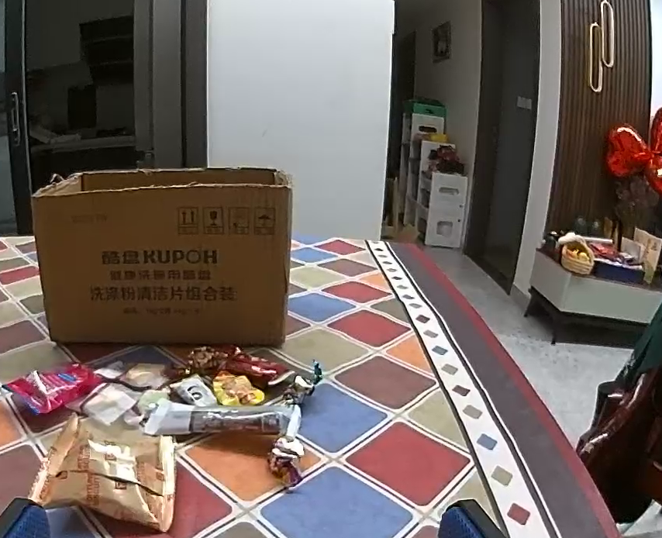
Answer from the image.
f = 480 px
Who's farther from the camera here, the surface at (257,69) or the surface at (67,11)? the surface at (67,11)
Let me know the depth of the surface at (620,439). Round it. 0.4 m
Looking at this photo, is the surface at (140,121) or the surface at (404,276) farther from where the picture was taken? the surface at (140,121)
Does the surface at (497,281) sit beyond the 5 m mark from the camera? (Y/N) N
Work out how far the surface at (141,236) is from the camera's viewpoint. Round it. 0.4 m
